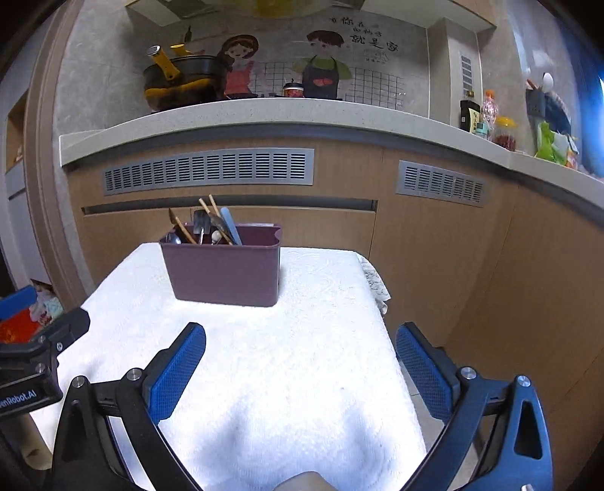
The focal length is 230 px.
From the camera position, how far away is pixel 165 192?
0.480 meters

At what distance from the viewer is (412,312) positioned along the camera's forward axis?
65.1 cm

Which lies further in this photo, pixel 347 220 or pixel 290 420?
pixel 347 220

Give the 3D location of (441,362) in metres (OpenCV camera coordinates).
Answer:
(0.054, 0.041, 0.070)

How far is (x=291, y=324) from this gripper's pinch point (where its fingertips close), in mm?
201

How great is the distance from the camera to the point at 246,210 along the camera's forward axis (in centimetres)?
50.8

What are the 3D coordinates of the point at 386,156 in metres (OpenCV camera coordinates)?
(0.188, -0.217, 0.450)

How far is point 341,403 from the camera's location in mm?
209

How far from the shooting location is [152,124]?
0.379m

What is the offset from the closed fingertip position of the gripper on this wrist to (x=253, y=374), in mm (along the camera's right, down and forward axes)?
(-55, 100, 111)

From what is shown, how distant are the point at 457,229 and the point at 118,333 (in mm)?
771

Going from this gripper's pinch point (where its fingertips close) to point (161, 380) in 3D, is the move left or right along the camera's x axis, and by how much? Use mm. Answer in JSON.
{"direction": "left", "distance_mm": 51}

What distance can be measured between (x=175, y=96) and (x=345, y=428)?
0.853 m

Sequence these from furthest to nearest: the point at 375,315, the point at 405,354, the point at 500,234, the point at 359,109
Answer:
the point at 500,234
the point at 359,109
the point at 375,315
the point at 405,354

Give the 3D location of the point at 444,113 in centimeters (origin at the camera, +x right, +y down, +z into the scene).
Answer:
(62.0, -61.2, 71.6)

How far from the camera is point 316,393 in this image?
22.2 cm

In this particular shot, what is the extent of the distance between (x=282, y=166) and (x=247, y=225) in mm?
174

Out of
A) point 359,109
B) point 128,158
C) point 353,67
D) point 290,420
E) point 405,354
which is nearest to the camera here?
point 405,354

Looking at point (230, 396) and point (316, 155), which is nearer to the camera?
point (230, 396)

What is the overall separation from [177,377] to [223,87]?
870 mm

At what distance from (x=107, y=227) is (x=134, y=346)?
489mm

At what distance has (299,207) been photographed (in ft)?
1.670

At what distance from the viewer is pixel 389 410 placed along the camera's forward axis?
197mm

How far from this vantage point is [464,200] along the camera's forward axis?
48.6 cm

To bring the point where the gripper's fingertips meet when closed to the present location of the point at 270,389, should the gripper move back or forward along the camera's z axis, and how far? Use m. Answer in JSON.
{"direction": "forward", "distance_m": 0.095}

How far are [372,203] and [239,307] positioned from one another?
1.195 ft

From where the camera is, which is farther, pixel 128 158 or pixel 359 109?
pixel 128 158
